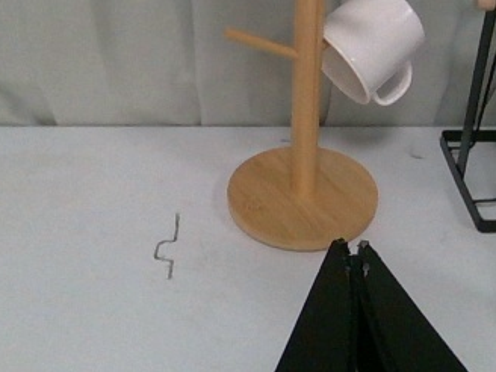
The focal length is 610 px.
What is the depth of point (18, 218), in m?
0.490
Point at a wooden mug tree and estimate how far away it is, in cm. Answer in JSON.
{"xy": [303, 195], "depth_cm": 49.6}
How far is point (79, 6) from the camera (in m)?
0.503
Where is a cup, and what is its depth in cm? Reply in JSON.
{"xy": [372, 32], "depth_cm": 43.6}
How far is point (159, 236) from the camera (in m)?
0.476
